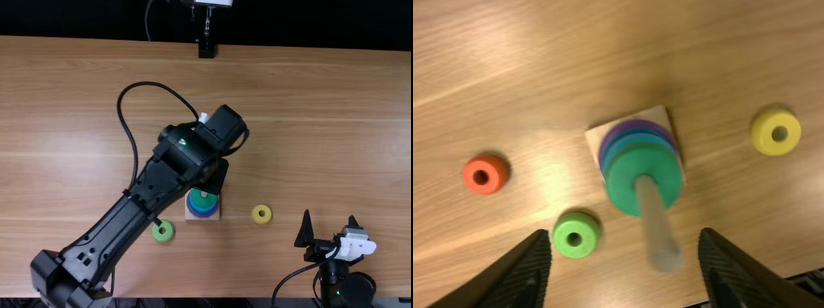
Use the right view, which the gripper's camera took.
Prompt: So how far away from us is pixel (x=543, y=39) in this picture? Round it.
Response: Approximately 10 in.

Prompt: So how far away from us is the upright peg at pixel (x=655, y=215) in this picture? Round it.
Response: Approximately 5 in.

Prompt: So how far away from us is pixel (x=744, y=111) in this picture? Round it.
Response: Approximately 11 in.

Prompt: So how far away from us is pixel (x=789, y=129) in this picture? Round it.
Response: Approximately 10 in.

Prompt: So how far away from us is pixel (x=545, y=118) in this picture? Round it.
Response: Approximately 11 in.

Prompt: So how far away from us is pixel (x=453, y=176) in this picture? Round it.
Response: Approximately 11 in.

